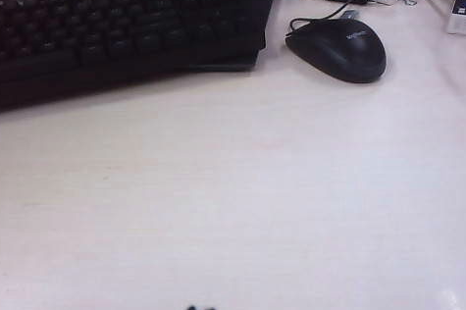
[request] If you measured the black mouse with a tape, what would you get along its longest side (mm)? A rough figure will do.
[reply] Around 90mm.
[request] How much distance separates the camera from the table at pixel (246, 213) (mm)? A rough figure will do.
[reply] Around 279mm.
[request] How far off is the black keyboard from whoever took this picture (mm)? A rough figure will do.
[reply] Around 404mm.
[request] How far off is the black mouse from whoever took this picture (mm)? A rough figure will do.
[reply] Around 391mm.
